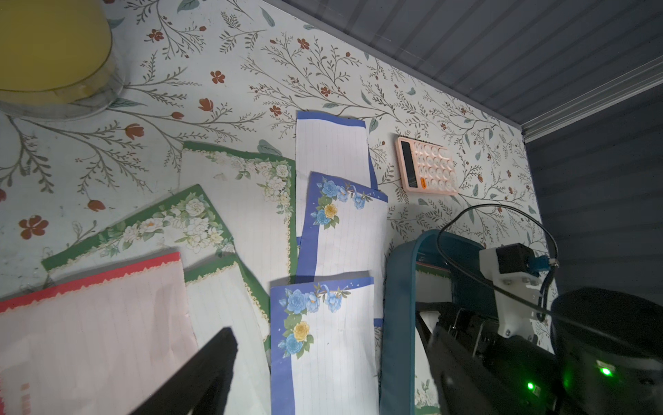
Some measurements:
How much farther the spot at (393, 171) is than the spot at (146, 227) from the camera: 160 mm.
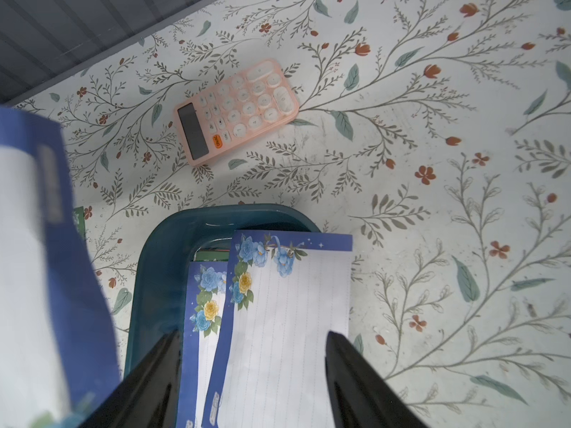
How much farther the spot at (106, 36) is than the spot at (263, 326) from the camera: 166 mm.
